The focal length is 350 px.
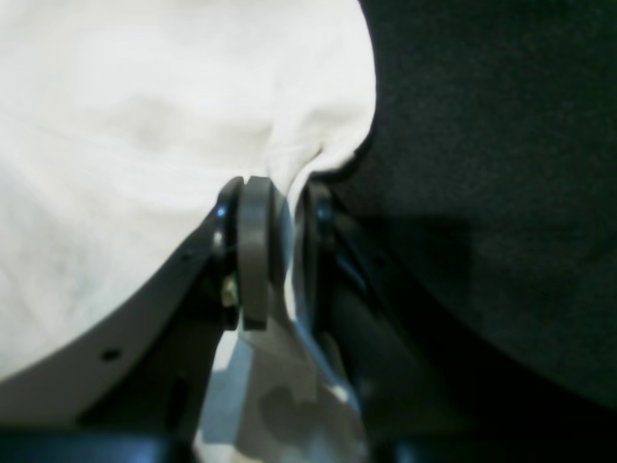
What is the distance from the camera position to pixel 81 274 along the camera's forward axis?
0.129m

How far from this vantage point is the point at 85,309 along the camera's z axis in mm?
131

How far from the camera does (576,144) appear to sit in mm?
116

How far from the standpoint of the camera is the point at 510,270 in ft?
0.404

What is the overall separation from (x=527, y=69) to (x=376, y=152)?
5.2 cm

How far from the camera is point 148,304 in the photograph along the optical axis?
6.7cm

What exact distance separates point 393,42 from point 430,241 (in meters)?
0.067

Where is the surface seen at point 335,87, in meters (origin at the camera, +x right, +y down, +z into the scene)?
(0.009, -0.047, 0.115)

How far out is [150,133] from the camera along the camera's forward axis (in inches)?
4.80

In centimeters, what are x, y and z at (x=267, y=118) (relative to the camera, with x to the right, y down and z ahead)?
(-1.4, -3.8, 11.8)

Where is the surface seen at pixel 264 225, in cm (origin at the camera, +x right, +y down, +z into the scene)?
(-1.2, -0.2, 9.2)

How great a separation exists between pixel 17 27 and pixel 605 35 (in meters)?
0.199

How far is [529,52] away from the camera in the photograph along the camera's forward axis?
11.4 centimetres

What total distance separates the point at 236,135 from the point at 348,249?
0.202 ft

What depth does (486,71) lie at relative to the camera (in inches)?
4.58

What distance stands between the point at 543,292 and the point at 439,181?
5.0 cm

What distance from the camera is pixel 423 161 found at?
0.400 ft
